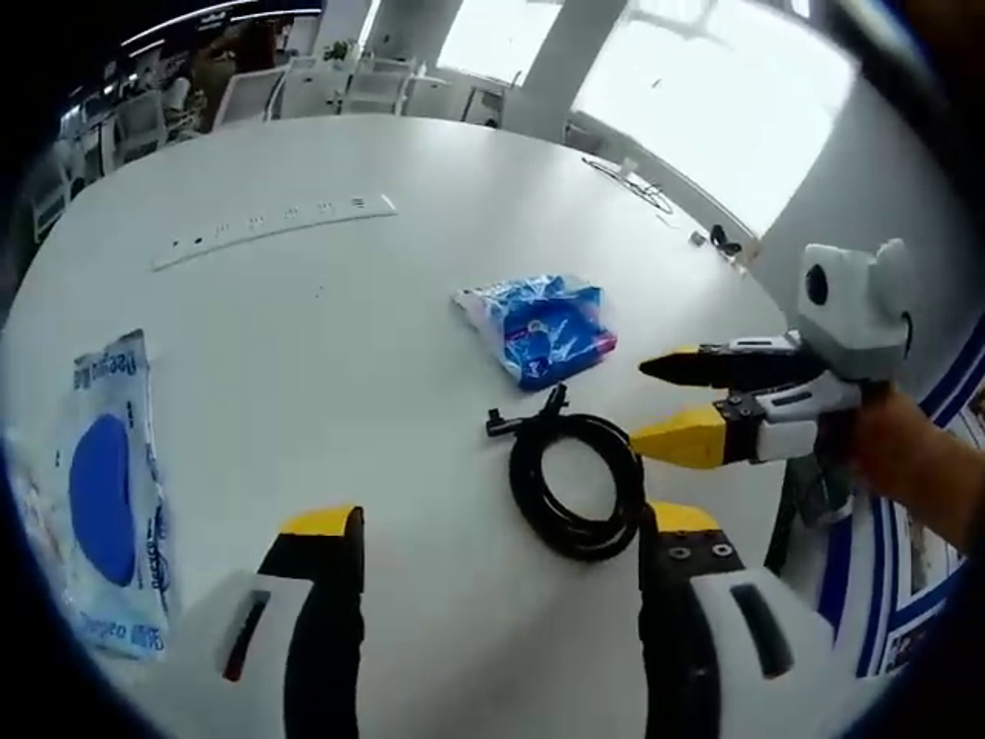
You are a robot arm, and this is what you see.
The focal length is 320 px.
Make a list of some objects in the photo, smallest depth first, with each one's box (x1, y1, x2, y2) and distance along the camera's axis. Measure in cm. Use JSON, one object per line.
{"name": "coiled black cable", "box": [486, 385, 645, 562], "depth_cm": 17.2}
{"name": "blue plastic packet", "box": [454, 274, 616, 391], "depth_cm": 26.5}
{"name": "white office chair", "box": [500, 89, 566, 143], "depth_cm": 102.1}

